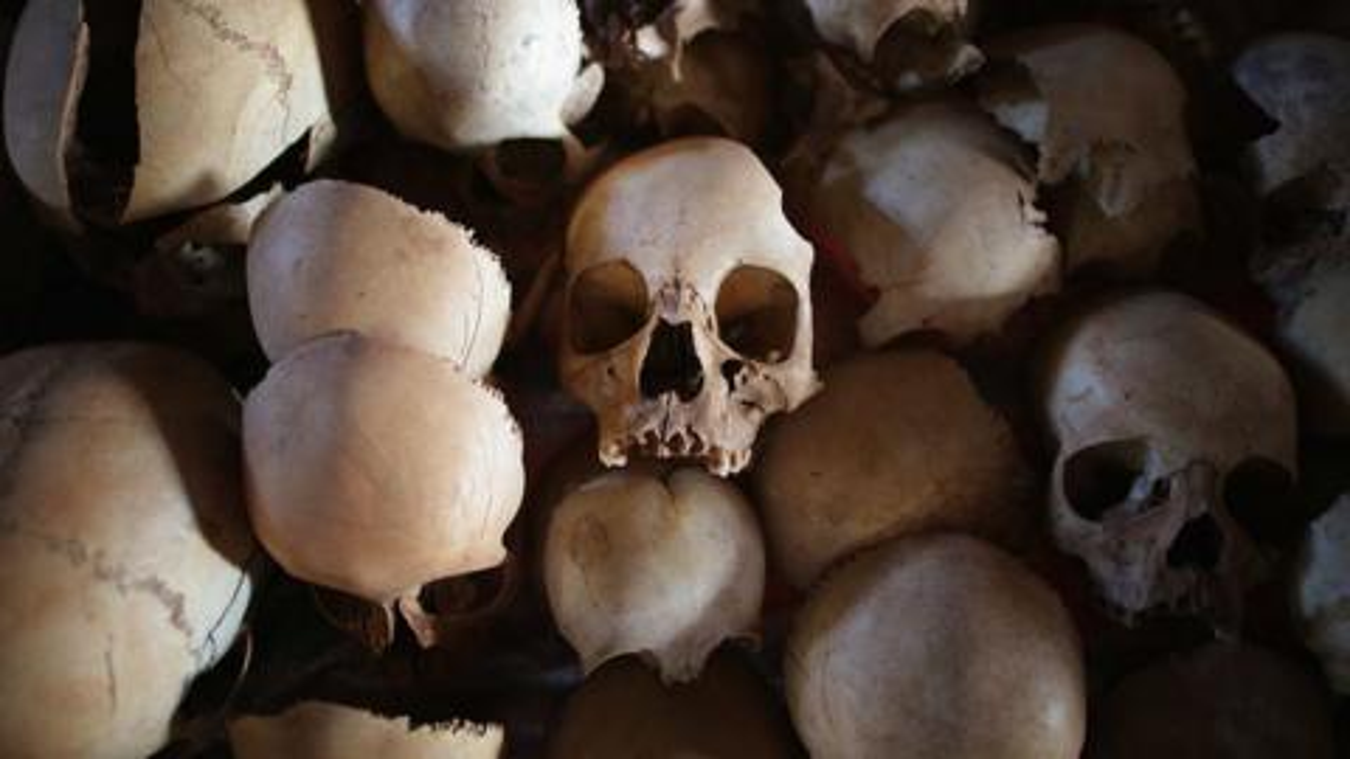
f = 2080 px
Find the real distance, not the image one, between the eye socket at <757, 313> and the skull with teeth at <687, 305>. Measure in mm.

73 mm.

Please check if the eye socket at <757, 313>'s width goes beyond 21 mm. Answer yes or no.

Yes.

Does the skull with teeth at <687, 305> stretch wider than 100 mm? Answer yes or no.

Yes.

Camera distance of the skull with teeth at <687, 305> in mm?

927 mm.

